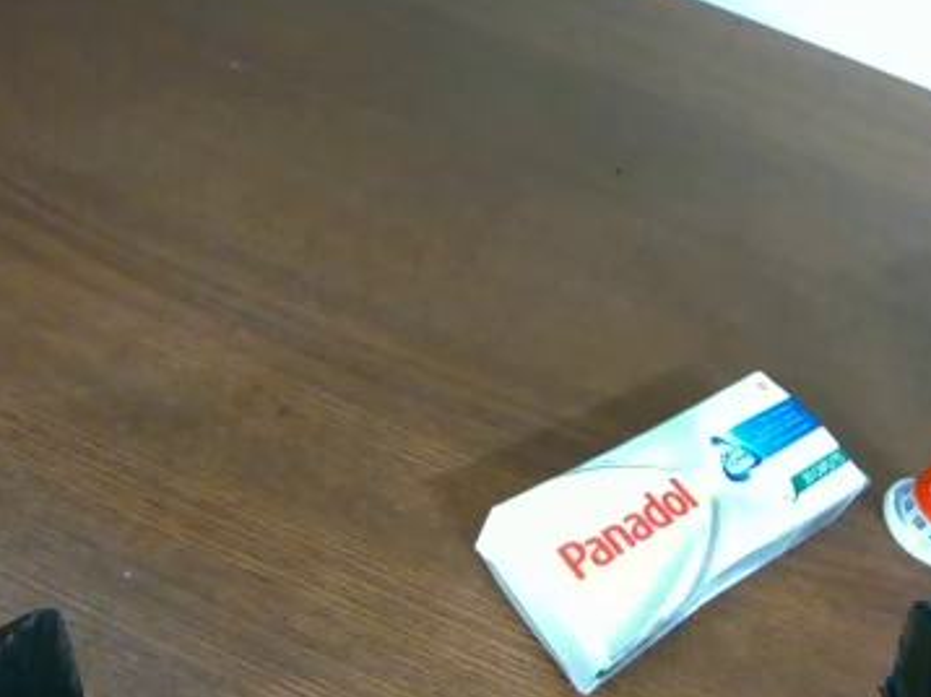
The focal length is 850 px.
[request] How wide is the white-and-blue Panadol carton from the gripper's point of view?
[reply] approx. 5.0 centimetres
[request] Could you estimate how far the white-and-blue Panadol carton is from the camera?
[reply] approx. 23.1 centimetres
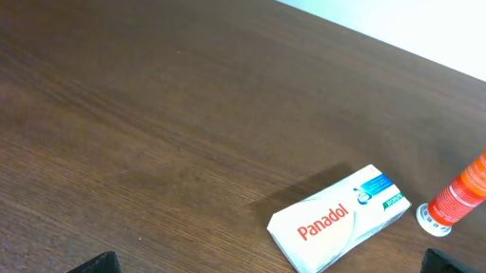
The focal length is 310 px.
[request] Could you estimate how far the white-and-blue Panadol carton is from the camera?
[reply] approx. 23.2 centimetres
